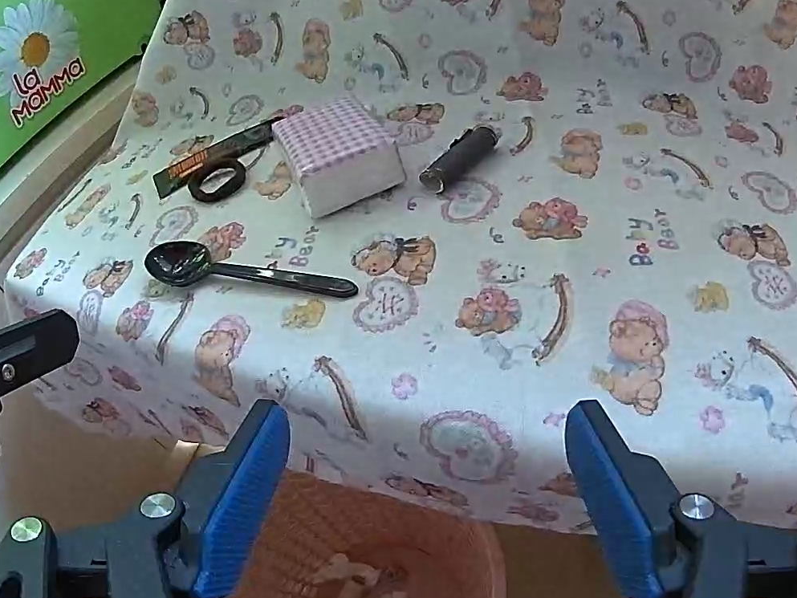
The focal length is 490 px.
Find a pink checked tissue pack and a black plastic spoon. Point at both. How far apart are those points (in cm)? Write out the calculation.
Pink checked tissue pack: at (341, 158), depth ≈ 22.5 cm
Black plastic spoon: at (176, 263), depth ≈ 21.9 cm
Gap in the image plane ≈ 9.6 cm
Depth gap = 22.5 - 21.9 = 0.6 cm
Distance = √(gap in the image plane² + depth gap²) = √(9.6² + 0.6²) = 9.6 cm
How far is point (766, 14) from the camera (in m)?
0.23
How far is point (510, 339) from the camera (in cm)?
17.8
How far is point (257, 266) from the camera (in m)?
0.22
